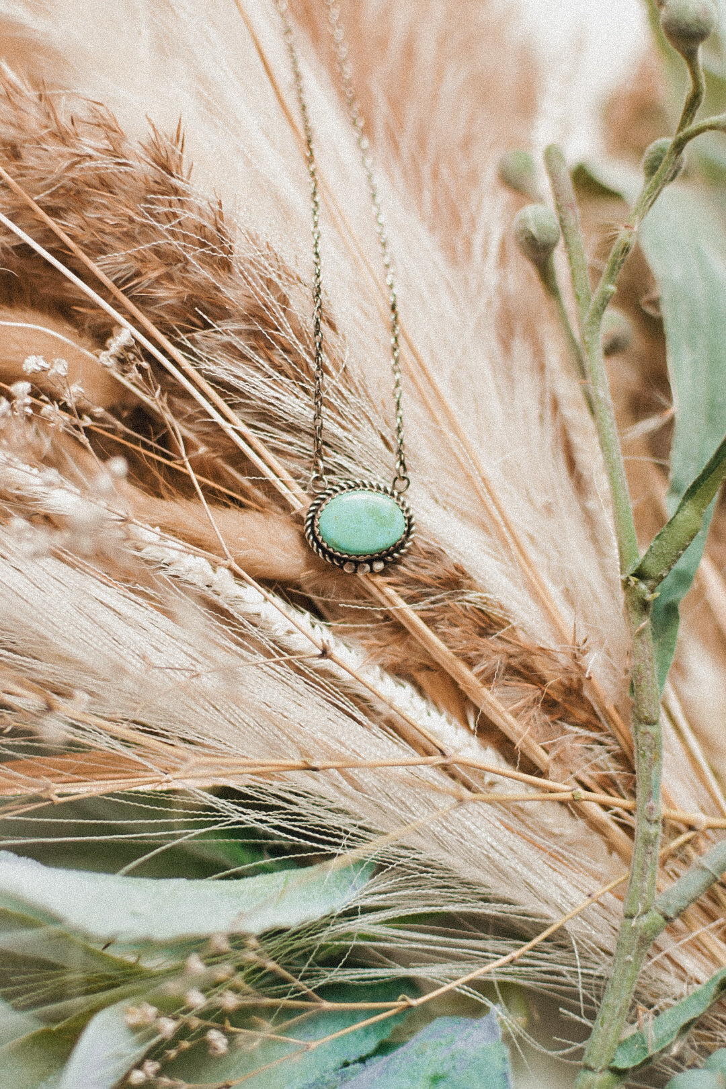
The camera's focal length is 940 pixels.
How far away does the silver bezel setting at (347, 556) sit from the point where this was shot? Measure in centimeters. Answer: 16.7
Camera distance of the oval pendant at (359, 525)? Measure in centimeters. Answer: 16.5
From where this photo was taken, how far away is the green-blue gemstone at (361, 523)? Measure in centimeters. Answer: 16.5
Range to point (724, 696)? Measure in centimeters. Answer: 18.9
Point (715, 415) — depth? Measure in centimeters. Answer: 16.6
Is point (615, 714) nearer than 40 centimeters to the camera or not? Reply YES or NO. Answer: YES.
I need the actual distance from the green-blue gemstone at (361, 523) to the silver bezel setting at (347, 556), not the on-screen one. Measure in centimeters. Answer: 0.7
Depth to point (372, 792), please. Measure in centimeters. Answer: 16.4
